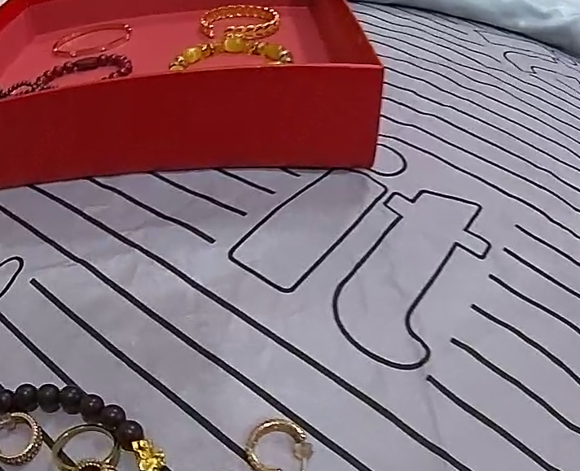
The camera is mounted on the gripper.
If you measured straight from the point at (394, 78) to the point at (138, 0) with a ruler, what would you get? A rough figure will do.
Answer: I get 0.22 m.
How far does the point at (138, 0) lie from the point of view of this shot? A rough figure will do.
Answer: I'd say 0.38 m.
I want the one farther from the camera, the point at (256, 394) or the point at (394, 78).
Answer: Probably the point at (394, 78).
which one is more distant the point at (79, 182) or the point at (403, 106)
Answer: It's the point at (403, 106).
